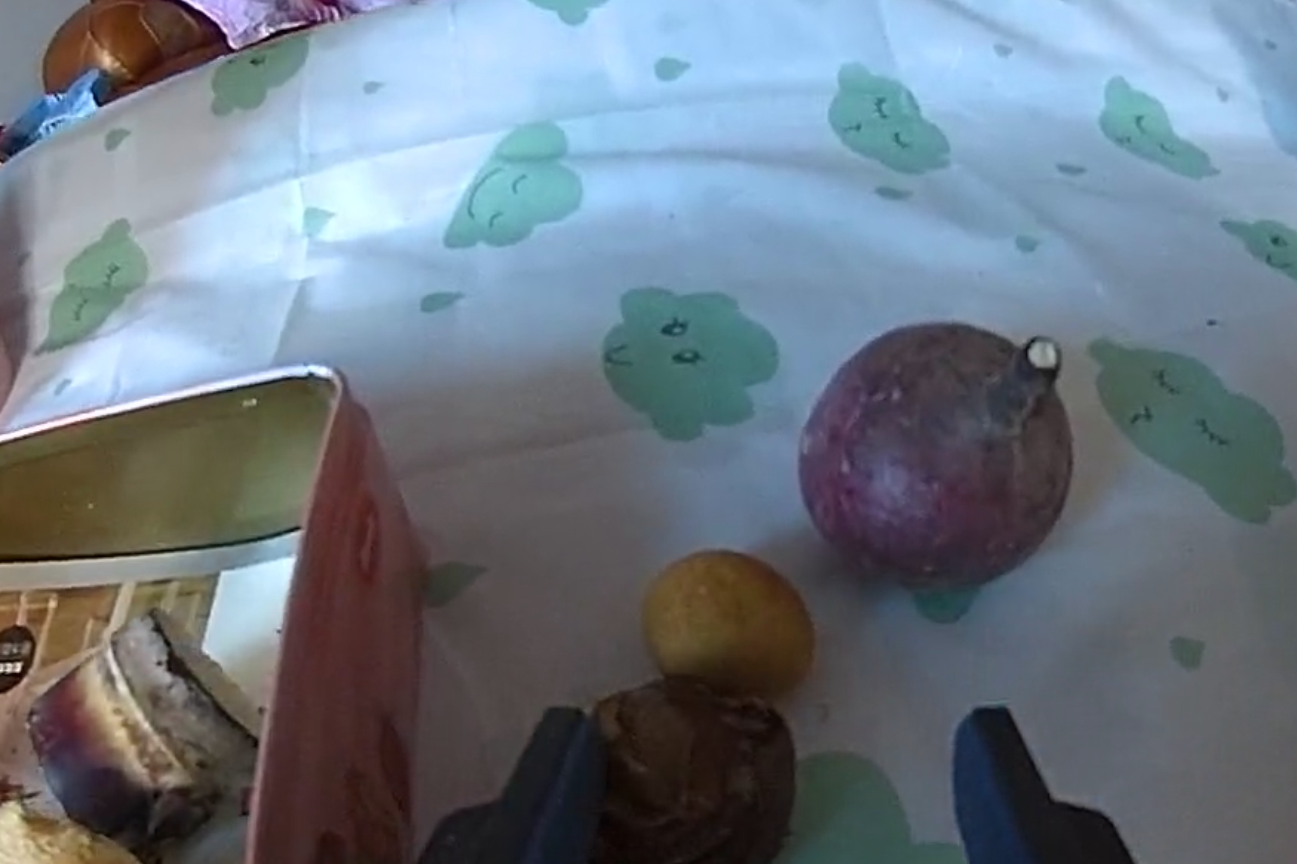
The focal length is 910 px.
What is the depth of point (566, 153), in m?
0.307
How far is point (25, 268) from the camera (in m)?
0.266
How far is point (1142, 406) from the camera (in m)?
0.215
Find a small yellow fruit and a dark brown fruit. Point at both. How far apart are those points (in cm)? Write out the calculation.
Small yellow fruit: pixel (725, 623), depth ≈ 14.4 cm
Dark brown fruit: pixel (700, 769), depth ≈ 12.1 cm
Gap in the image plane ≈ 1.8 cm
Depth gap = 14.4 - 12.1 = 2.3 cm
Straight-line distance = sqrt(gap in the image plane^2 + depth gap^2) = sqrt(1.8^2 + 2.3^2) = 2.9 cm
